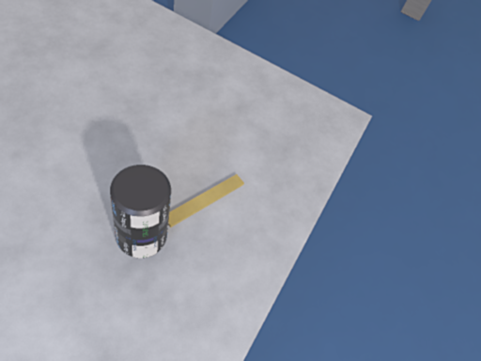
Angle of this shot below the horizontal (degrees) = 56 degrees
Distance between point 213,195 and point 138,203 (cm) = 17.2 cm
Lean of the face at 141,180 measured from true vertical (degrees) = 90 degrees
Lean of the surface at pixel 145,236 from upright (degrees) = 0 degrees
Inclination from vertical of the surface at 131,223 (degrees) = 0 degrees
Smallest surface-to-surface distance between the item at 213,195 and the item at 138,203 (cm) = 0.4 cm
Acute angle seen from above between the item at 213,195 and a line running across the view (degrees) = 38 degrees
